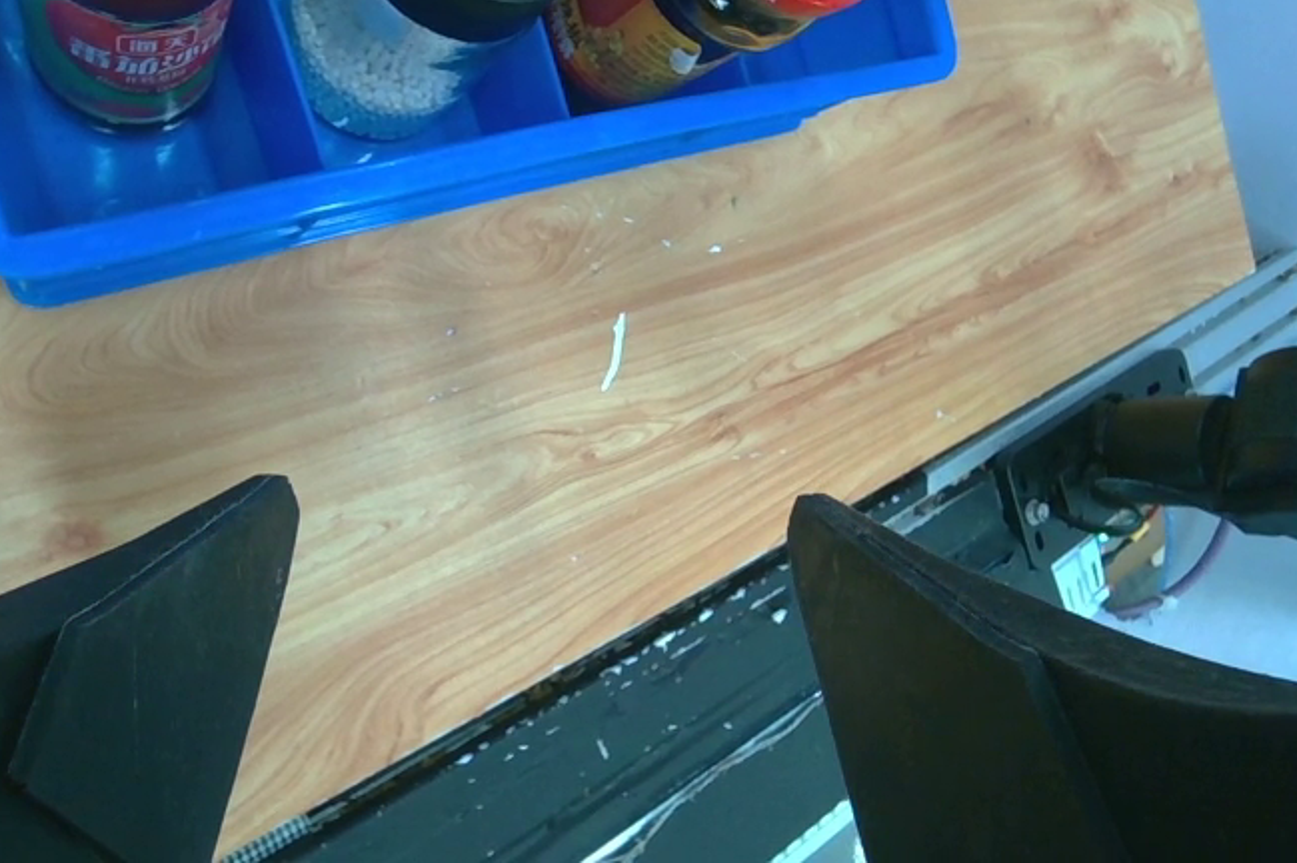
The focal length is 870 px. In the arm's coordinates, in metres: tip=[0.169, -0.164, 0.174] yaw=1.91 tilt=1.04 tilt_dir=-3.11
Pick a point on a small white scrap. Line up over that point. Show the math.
Small white scrap: at (622, 312)
Where the gripper would land: (316, 483)
Error right in the image ≈ 0.124 m
Error up in the image ≈ 0.073 m
Image right, in the arm's axes = (cos(yaw), sin(yaw)) = (cos(1.91), sin(1.91)) = (-0.333, 0.943)
Image up, in the arm's axes = (-sin(yaw), cos(yaw)) = (-0.943, -0.333)
Move = error right × image right + error up × image up = 0.124 × (-0.333, 0.943) + 0.073 × (-0.943, -0.333) = (-0.110, 0.093) m
New position = tip + move = (0.169, -0.164) + (-0.110, 0.093) = (0.059, -0.071) m
Distance to move = √((-0.110)² + 0.093²) = 0.144 m
Lined up already (within 0.02 m)? 0.144 ≥ 0.02, so no
